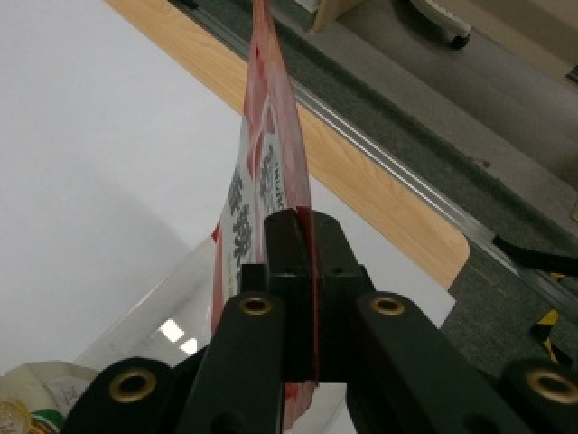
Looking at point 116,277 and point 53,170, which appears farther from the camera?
point 53,170

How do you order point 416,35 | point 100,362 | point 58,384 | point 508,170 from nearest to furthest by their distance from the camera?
point 58,384 → point 100,362 → point 508,170 → point 416,35

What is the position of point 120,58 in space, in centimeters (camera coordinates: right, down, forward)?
(-19.7, -18.5, 44.4)

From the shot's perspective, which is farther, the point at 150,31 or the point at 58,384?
the point at 150,31

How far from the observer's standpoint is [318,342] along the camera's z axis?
80 mm

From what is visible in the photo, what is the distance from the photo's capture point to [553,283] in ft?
4.03

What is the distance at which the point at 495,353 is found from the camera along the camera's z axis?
112.2cm

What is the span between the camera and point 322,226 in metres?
0.10

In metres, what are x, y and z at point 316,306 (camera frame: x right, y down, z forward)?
(0.005, 0.018, 0.079)

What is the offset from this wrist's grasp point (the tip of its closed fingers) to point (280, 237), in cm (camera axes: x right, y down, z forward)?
(-0.3, -0.1, -1.8)

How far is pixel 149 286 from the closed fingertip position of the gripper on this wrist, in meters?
0.25

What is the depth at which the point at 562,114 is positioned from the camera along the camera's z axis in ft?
5.40

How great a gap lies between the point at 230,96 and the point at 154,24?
15.4 cm

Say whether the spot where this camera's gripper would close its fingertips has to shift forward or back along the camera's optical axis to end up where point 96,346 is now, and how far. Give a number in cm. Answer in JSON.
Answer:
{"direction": "forward", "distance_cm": 16.3}

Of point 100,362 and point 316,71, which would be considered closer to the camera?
point 100,362

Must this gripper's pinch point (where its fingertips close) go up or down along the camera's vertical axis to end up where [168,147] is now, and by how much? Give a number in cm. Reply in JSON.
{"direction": "up", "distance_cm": 7.9}

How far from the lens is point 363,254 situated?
1.301ft

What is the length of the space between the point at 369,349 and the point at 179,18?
570mm

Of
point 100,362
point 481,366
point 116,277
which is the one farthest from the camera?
point 481,366

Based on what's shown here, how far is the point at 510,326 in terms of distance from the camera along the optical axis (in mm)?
1171

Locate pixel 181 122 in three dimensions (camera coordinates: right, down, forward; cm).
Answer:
(-11.7, -10.3, 42.0)

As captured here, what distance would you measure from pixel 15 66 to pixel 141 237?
25.3 centimetres

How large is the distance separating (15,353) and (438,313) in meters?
0.36

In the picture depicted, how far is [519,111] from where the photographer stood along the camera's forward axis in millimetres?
1595

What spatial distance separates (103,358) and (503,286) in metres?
1.23

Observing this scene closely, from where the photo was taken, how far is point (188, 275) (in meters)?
0.34

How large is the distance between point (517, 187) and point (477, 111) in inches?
13.35
